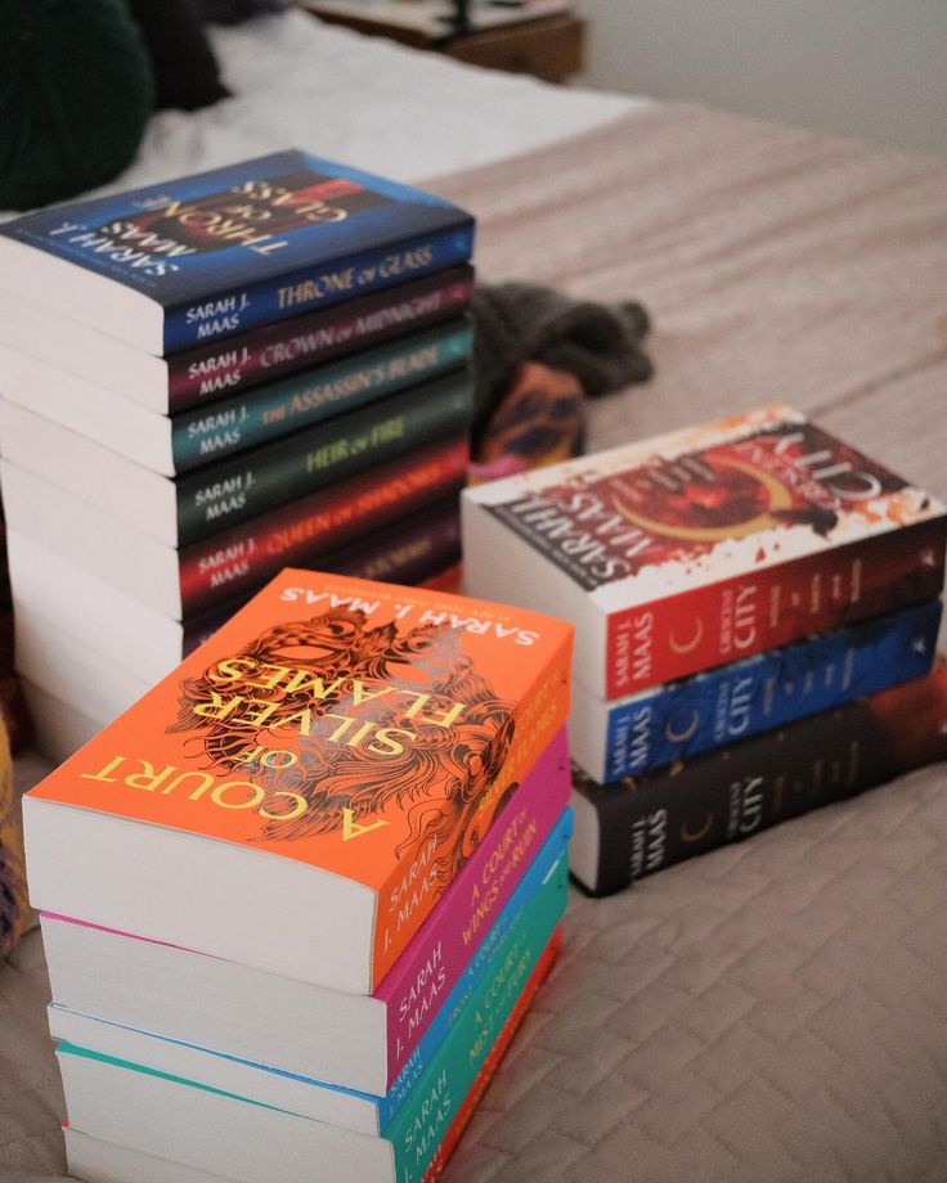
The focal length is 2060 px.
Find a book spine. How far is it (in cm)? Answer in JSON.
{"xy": [493, 801], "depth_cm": 79.5}
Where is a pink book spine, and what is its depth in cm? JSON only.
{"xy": [472, 905], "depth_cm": 79.4}
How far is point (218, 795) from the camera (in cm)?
74.9
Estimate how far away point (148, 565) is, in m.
0.97
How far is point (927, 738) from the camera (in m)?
1.05
